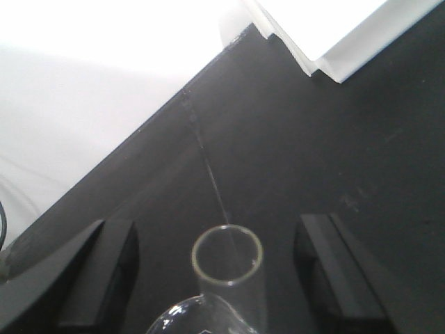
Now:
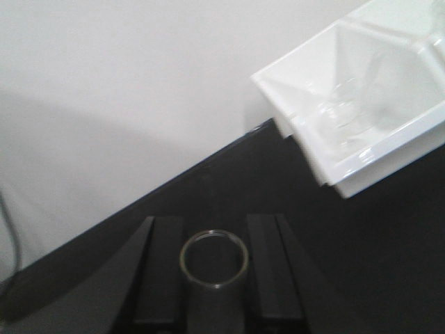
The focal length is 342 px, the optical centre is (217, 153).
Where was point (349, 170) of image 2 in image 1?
[332, 38]
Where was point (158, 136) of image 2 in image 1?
[125, 65]
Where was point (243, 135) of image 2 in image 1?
[221, 50]
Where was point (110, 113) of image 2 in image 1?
[62, 45]
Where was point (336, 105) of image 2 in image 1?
out of view
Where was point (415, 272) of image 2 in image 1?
[427, 146]
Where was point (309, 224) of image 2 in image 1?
[298, 123]
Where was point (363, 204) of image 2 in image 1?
[360, 85]
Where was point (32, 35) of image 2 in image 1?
out of view
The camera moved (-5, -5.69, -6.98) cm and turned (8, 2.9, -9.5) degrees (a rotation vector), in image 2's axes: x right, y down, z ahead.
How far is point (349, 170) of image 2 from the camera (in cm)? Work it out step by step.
Match in image 1: (332, 38)
Lens distortion: small
Corrected for the turn = (332, 38) rotated by (-8, -2.9, 9.5) degrees = (322, 108)
Disparity in y = 108 - 170 = -62 px
Pixels from centre = 108 - 153 = -45 px
Depth = (focal length × move down - pixels from centre × move ahead) / disparity = (342 × (-5.69) - (-45) × (-6.98)) / (-62) = (-1945.98 - 314.1) / (-62) = -2260.08 / (-62) = 36.5 cm
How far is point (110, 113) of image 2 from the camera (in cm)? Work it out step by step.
Match in image 1: (62, 45)
Lens distortion: small
Corrected for the turn = (62, 45) rotated by (-8, -2.9, 9.5) degrees = (63, 69)
Disparity in x = 63 - 110 = -47 px
Pixels from centre = 63 - 217 = -154 px
Depth = (focal length × move right - pixels from centre × move ahead) / disparity = (342 × (-5) - (-154) × (-6.98)) / (-47) = (-1710 - 1074.92) / (-47) = -2784.92 / (-47) = 59.3 cm
